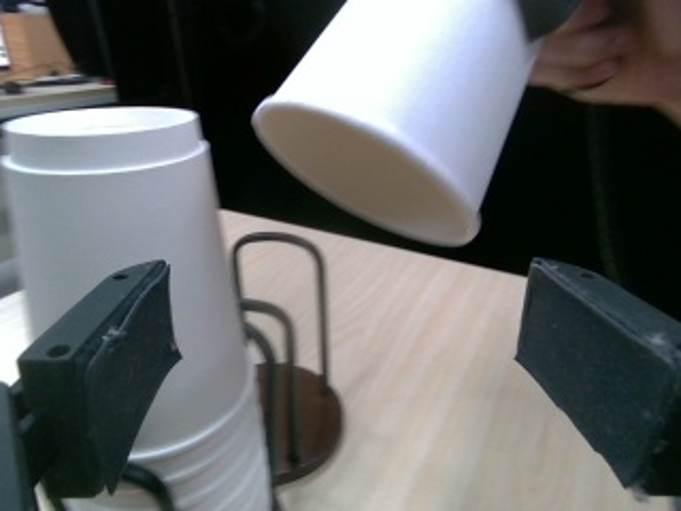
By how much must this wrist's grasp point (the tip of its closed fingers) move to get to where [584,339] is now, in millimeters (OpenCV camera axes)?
(37, 5, -41)

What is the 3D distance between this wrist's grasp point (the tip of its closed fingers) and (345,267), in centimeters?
45.5

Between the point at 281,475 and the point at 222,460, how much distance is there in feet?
0.398

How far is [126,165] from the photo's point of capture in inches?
5.01

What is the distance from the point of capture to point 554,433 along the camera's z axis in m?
0.345

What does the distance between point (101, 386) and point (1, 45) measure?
6.141 ft

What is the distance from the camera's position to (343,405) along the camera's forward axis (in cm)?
35.7

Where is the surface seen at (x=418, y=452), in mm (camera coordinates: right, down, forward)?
(53, 135, 321)

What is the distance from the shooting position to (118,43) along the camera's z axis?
125.6 cm

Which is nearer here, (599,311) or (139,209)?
(599,311)

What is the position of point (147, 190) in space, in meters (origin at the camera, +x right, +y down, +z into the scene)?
(-0.057, -0.019, 0.132)

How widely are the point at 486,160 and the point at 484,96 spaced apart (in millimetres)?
19

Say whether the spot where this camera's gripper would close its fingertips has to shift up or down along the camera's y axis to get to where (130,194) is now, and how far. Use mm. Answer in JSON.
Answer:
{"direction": "up", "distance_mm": 25}

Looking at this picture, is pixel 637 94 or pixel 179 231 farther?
pixel 637 94

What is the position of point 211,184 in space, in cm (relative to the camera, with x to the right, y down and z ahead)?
(-4.5, -2.5, 15.9)

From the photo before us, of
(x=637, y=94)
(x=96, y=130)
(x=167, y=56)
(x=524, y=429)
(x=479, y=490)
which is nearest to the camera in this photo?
(x=96, y=130)

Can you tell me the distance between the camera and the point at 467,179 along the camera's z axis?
14.1 centimetres

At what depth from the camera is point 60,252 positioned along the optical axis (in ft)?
0.426

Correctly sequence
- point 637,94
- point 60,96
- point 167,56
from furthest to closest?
point 60,96 → point 167,56 → point 637,94

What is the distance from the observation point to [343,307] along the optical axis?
48.8 centimetres

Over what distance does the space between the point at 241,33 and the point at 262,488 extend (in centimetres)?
113.0

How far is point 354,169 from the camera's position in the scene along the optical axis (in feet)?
0.506

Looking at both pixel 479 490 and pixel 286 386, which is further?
pixel 286 386

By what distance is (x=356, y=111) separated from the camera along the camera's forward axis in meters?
0.127

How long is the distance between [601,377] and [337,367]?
0.341 m

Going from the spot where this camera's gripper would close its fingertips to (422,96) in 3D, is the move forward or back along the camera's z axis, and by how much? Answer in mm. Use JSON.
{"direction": "forward", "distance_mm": 19}

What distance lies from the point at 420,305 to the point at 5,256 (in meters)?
1.492
